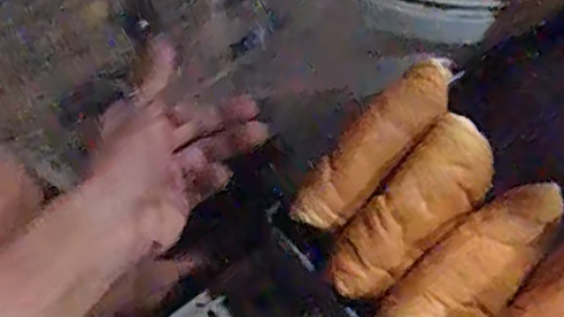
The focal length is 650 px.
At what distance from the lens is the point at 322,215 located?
0.459m

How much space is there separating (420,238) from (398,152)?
0.063 meters

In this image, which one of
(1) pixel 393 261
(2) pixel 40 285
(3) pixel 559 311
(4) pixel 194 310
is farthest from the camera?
(4) pixel 194 310

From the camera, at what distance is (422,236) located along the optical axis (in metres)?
0.450

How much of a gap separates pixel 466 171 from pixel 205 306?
0.226m

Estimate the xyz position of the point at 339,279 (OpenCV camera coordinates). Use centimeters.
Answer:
(3.8, 8.0, 42.7)

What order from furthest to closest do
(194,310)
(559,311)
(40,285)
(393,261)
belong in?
(194,310) → (393,261) → (559,311) → (40,285)

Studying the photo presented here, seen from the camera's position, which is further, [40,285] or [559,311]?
[559,311]

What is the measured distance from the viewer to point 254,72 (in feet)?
1.852

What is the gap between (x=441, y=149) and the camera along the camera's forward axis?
448mm

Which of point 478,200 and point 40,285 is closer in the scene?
point 40,285

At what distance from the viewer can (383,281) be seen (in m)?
0.432

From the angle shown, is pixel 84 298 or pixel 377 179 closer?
pixel 84 298

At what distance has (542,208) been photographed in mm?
437

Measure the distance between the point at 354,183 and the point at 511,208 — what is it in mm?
106

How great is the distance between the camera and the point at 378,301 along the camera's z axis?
434mm

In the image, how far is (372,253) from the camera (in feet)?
1.417

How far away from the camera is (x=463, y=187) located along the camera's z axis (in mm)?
455

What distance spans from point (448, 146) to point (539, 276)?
10.3 cm

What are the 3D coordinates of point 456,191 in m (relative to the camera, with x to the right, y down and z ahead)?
(0.121, 0.023, 0.453)

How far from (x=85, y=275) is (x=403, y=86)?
0.831 ft

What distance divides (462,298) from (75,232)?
0.243m

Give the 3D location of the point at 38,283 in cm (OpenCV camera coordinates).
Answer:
(-11.4, 5.9, 30.2)
